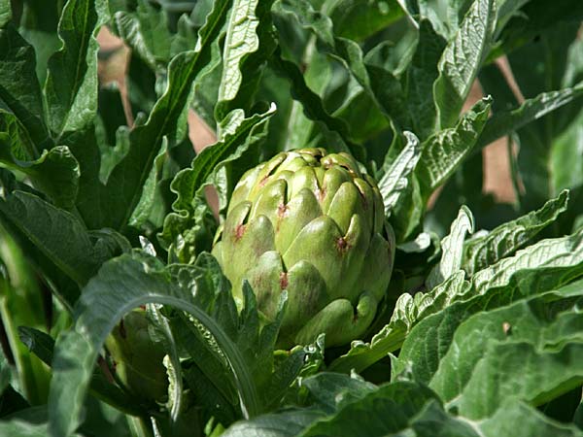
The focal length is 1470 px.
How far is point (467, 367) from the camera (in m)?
0.688
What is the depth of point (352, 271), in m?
0.766
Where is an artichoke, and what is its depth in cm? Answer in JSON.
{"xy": [310, 244], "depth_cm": 75.3}
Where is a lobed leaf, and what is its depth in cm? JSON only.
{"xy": [510, 236], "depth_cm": 81.0}
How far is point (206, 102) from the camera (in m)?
0.935
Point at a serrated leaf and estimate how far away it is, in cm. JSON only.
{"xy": [200, 178], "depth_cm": 83.3}
